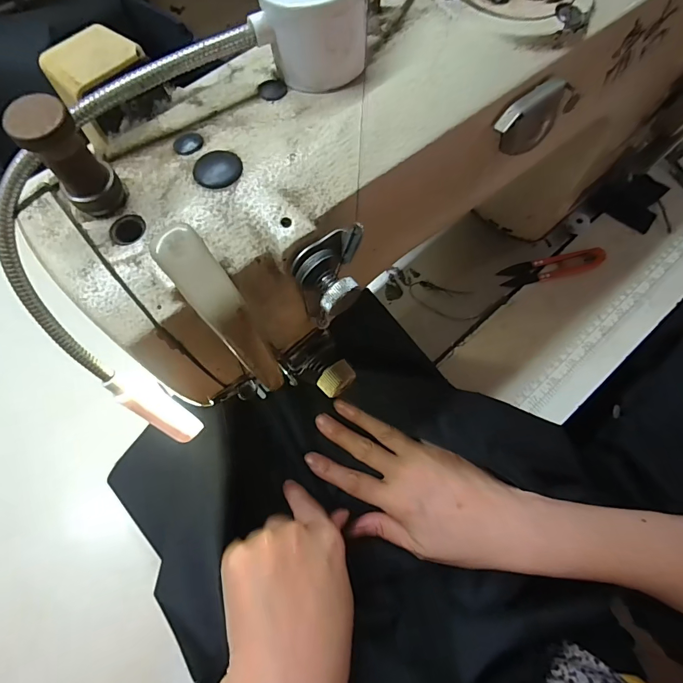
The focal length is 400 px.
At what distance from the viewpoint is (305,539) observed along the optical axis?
22.8 cm

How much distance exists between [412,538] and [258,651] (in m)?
0.14

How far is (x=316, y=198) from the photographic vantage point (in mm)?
139

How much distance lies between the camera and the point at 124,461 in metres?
0.30

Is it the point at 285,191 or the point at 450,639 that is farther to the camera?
the point at 450,639

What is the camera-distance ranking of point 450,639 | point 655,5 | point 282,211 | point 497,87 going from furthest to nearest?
1. point 450,639
2. point 655,5
3. point 497,87
4. point 282,211

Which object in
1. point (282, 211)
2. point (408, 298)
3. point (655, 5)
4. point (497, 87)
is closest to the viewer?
point (282, 211)

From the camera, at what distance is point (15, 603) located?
0.30 m

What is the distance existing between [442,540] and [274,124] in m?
0.27

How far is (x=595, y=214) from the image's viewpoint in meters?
0.42

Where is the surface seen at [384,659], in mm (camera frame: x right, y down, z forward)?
(26, 190, 241)

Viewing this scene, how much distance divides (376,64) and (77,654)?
412mm

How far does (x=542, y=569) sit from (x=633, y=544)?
0.06m

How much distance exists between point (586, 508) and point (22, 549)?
1.388ft

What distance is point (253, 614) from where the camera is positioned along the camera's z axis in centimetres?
19.7

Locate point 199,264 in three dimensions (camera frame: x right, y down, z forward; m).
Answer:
(-0.036, -0.020, 0.103)

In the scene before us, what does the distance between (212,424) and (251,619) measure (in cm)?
11.6

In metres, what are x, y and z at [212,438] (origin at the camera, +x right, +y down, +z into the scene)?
(-0.085, 0.064, 0.265)

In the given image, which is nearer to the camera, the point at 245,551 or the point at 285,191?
the point at 285,191

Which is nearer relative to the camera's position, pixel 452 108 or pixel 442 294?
pixel 452 108

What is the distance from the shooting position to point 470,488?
285 millimetres

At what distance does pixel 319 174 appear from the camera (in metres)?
0.14

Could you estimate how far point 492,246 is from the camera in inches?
15.97
